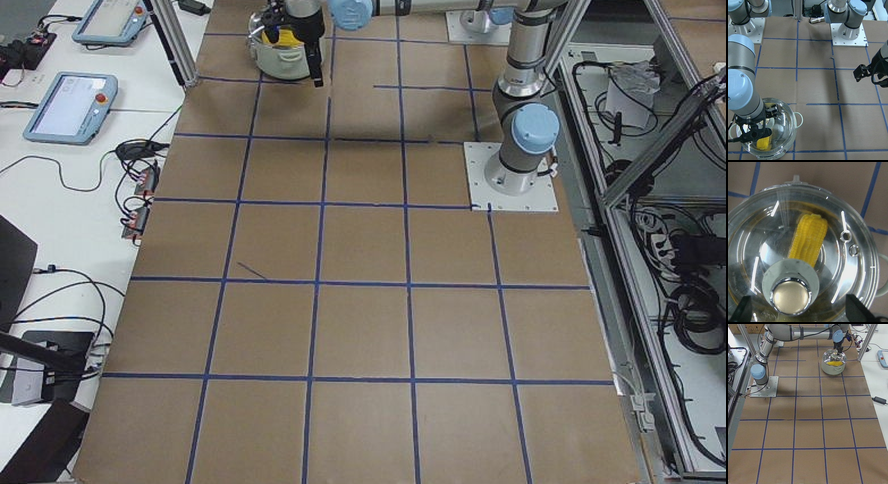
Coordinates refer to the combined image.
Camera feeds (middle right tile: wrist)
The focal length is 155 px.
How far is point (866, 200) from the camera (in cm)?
32.6
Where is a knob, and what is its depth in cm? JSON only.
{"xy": [790, 297], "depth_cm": 15.9}
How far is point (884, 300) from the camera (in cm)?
36.4
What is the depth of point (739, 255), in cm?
26.7
